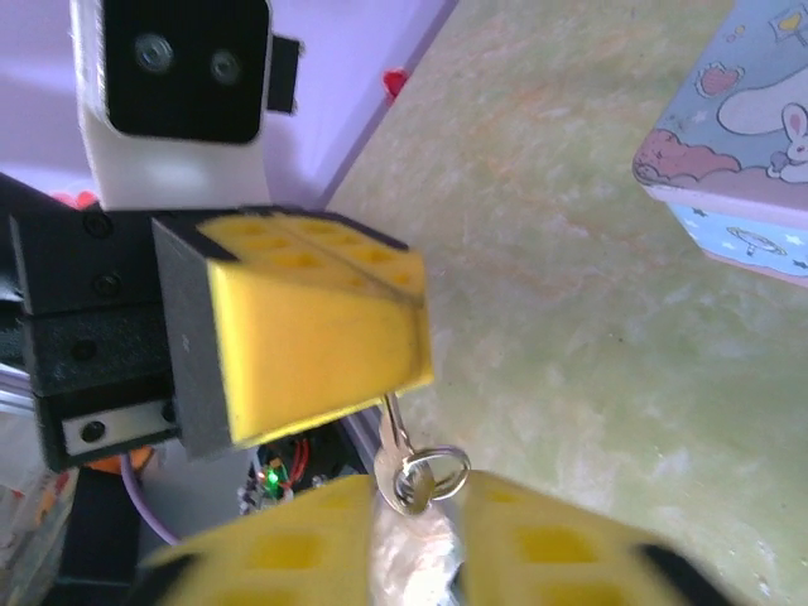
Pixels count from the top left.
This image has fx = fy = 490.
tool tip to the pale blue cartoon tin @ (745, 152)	175 mm
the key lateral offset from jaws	4 mm to the left
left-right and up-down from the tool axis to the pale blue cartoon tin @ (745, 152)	122 mm to the right; 48 mm up
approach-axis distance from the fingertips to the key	9 mm
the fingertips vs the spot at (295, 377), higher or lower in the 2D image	lower
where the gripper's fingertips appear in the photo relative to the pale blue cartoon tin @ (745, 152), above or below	below
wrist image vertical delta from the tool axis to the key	7 mm up
